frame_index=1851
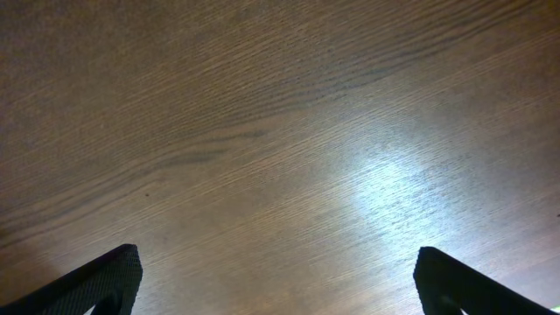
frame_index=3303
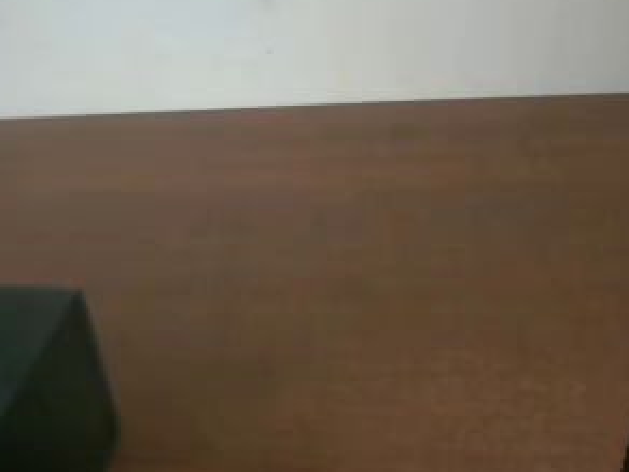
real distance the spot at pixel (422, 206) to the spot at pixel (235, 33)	244 mm.
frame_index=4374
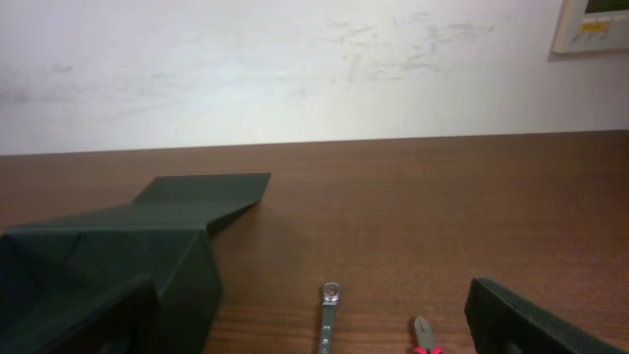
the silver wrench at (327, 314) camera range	302 mm.
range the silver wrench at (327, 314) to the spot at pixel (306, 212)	165 mm.
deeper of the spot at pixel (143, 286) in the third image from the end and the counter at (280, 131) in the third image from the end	The spot at pixel (143, 286) in the third image from the end.
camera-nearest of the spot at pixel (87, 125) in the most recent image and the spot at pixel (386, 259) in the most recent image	The spot at pixel (386, 259) in the most recent image.
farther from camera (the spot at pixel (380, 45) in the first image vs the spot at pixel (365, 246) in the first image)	The spot at pixel (365, 246) in the first image.
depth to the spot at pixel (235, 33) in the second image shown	605 mm.
